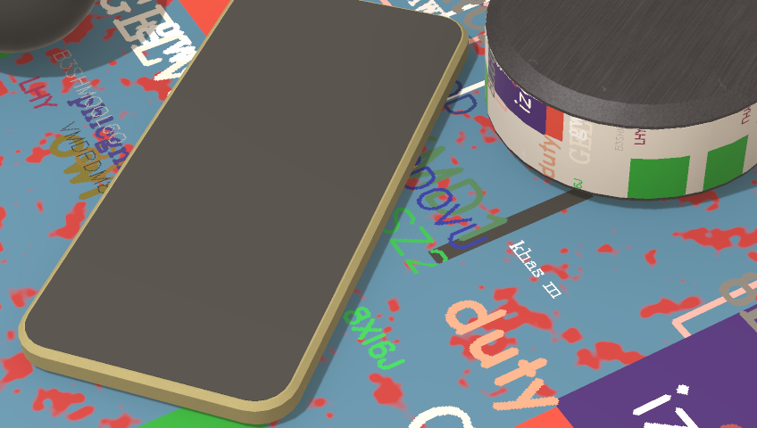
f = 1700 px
[request] How far is the surface at <644, 108> from me, looking through this camera? In cm, please. No need to be exact.
[reply] The depth is 44 centimetres.
[request] Checking: how far is the phone near <249, 207> from my camera right now? In cm, please. No need to be exact.
[reply] Estimated at 45 centimetres.
[request] i need the depth for the surface at <727, 229>
In cm, please. No need to be exact.
[reply] Approximately 45 centimetres.
[request] Camera-to-surface at <165, 184> range? In cm, please. No need to be exact.
[reply] Around 46 centimetres.
[request] Can you tell how far the surface at <328, 14> is from the camera? In cm, please. No need to be exact.
[reply] Close to 51 centimetres.
